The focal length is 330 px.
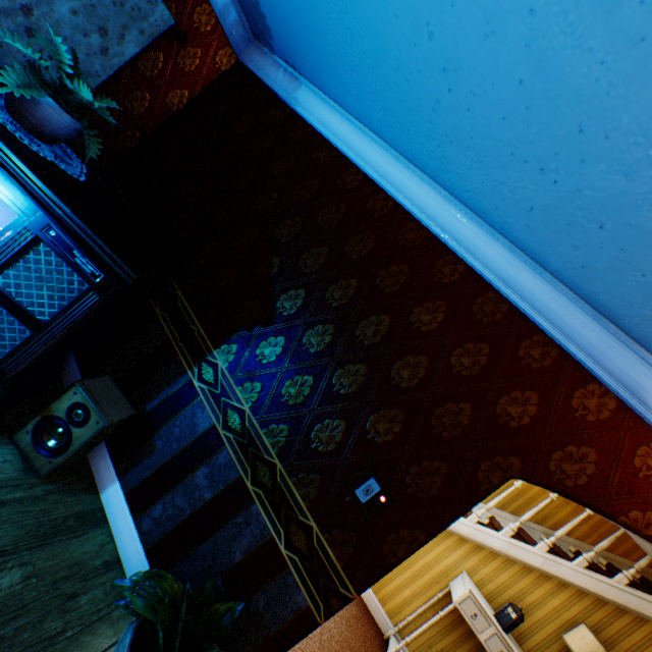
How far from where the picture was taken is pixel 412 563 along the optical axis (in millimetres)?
4461

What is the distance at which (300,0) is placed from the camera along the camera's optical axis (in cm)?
210

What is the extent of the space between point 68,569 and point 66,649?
367 mm

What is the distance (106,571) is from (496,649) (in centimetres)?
412

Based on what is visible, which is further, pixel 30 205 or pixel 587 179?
pixel 30 205

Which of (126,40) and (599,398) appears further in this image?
(126,40)

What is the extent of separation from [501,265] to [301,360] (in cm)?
141

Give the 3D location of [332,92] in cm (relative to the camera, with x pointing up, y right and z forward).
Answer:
(184, 5, 257)

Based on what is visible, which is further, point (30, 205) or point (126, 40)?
point (126, 40)

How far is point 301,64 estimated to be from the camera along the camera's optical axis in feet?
8.89

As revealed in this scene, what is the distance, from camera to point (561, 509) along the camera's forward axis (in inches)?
216

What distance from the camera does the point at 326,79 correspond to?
2.52 meters

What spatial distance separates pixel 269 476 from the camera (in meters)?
2.07

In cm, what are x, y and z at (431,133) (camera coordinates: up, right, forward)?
(112, 61, 189)

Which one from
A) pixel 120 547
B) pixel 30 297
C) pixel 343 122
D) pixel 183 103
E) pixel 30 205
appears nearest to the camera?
pixel 30 205

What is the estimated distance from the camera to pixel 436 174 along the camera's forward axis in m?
2.13

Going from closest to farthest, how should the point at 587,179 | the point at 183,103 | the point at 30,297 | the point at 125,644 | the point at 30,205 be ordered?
the point at 587,179 → the point at 125,644 → the point at 30,205 → the point at 30,297 → the point at 183,103

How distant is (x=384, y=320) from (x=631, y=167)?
4.37 feet

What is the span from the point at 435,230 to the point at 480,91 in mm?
873

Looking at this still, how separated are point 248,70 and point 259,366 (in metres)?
3.01

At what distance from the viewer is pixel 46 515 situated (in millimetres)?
1961

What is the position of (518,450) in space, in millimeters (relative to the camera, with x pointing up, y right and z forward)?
(-673, 1035, 1757)

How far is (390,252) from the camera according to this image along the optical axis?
7.50ft
